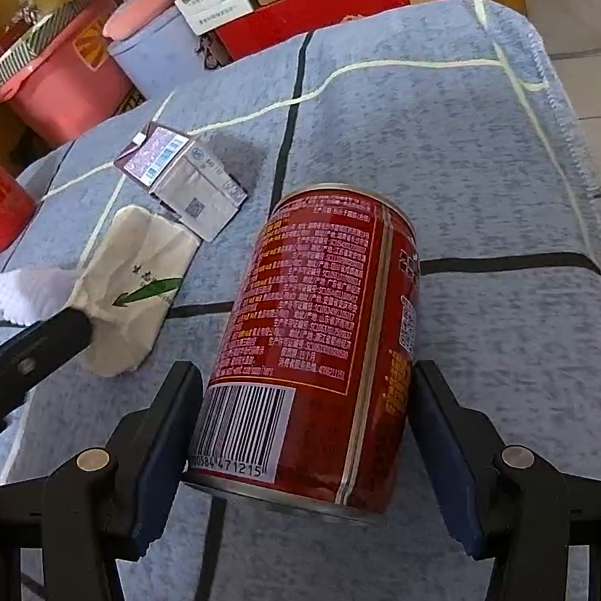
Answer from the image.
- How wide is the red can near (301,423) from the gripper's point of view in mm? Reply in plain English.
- About 46mm.
